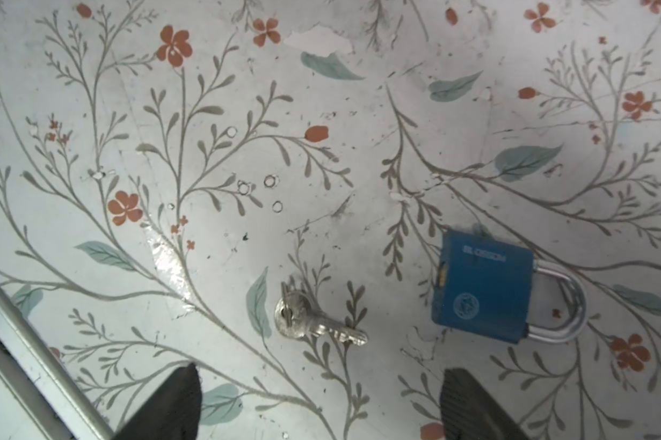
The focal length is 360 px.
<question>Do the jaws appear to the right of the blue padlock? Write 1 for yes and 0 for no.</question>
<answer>0</answer>
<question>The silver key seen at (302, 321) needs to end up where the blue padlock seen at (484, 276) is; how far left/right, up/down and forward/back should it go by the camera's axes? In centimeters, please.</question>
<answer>7.6 right, 2.2 up, 1.4 back</answer>
